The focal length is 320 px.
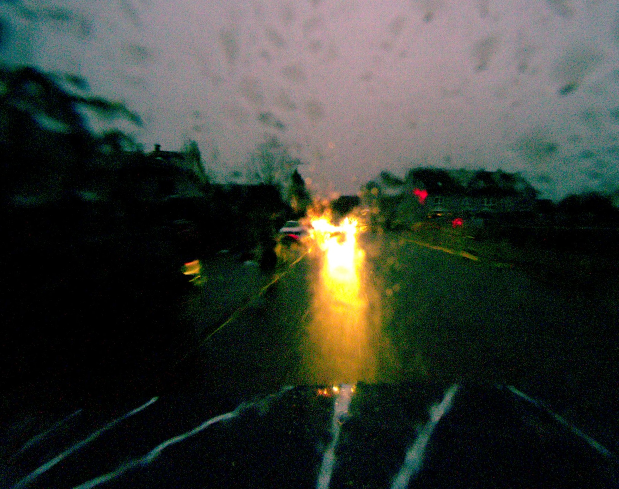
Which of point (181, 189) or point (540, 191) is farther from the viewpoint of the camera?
point (540, 191)

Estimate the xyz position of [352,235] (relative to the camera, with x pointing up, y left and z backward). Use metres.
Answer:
(0.85, -4.29, -30.62)

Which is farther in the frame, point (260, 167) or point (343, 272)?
point (260, 167)

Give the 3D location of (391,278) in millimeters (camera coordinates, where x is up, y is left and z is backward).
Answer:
(-987, -2411, -9156)

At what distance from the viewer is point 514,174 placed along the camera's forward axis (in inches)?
2348

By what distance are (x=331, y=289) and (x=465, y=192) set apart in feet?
172

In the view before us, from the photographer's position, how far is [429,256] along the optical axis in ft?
43.4

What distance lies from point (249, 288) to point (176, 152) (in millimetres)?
37792

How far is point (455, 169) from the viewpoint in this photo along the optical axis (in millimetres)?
58159

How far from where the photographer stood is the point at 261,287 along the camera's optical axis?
28.4 ft

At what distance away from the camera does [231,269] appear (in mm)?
11519

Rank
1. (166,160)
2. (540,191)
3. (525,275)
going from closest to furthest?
(525,275)
(166,160)
(540,191)

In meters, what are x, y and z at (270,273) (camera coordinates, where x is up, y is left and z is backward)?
(-0.93, 1.20, -10.76)

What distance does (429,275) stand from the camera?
925 cm

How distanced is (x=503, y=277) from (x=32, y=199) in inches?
1007

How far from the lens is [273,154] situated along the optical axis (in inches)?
521

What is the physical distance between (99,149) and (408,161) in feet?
64.7

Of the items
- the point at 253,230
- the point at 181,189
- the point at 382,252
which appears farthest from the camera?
the point at 181,189

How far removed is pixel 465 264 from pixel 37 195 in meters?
21.8

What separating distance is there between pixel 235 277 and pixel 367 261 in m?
5.64

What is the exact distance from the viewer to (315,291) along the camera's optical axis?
26.1 ft

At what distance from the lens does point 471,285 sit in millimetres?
7539

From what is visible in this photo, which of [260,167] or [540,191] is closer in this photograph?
[260,167]
